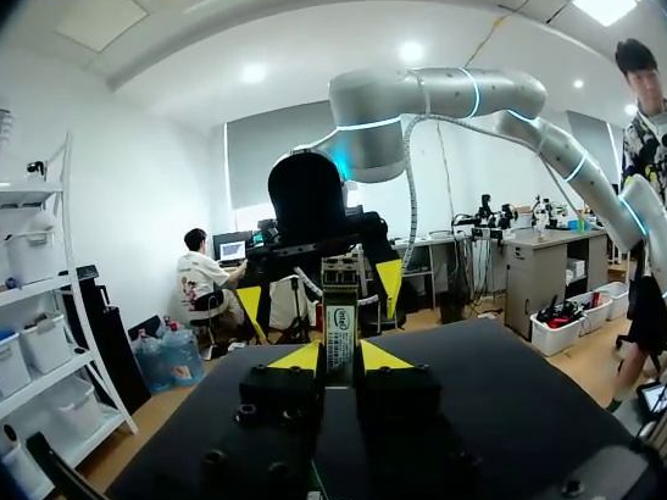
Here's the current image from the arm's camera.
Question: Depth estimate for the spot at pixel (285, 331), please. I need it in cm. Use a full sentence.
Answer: The spot at pixel (285, 331) has a depth from the camera of 189.4 cm.

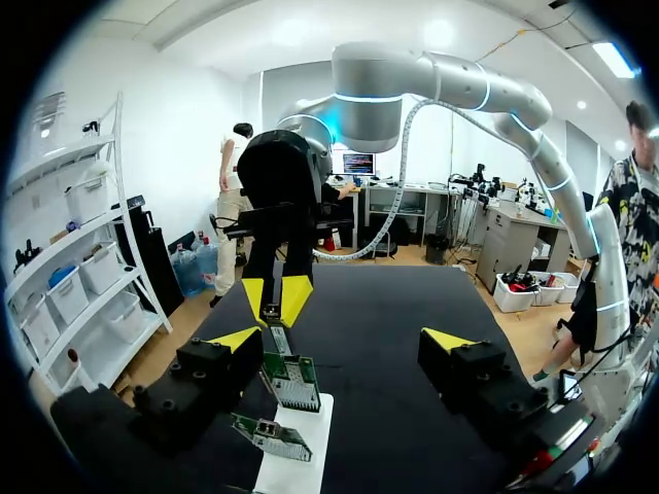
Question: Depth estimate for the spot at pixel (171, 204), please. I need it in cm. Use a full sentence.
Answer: The spot at pixel (171, 204) has a depth from the camera of 177.3 cm.

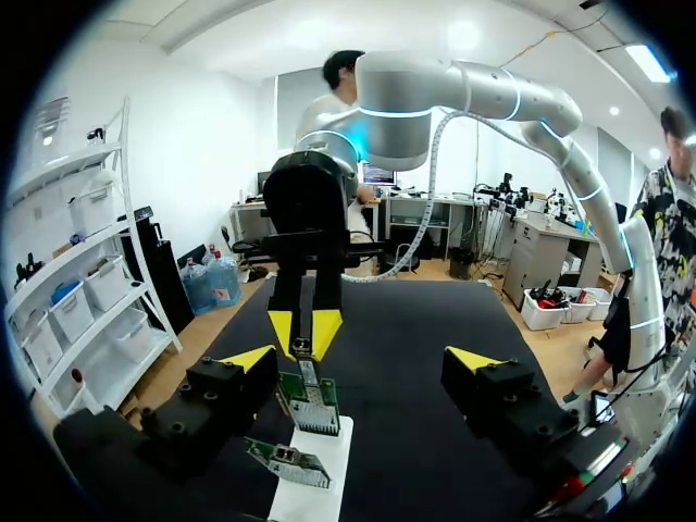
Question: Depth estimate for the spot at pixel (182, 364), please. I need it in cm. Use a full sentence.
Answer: The spot at pixel (182, 364) has a depth from the camera of 111.1 cm.

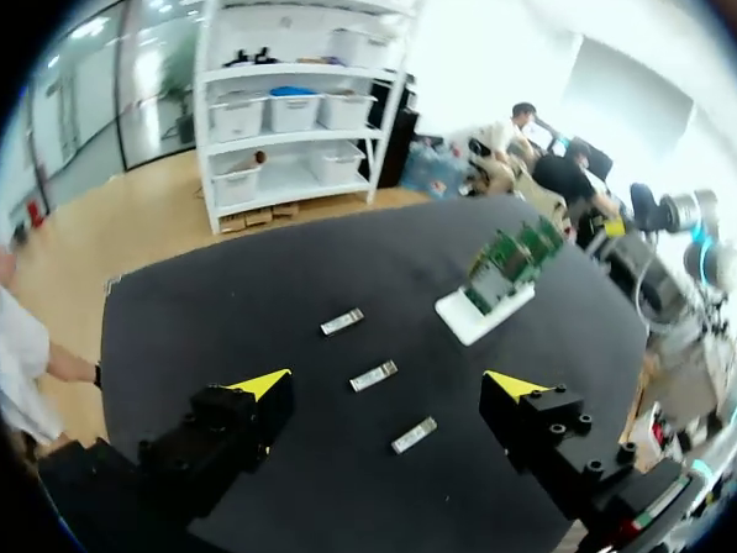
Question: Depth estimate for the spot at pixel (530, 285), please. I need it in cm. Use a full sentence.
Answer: The spot at pixel (530, 285) has a depth from the camera of 45.4 cm.

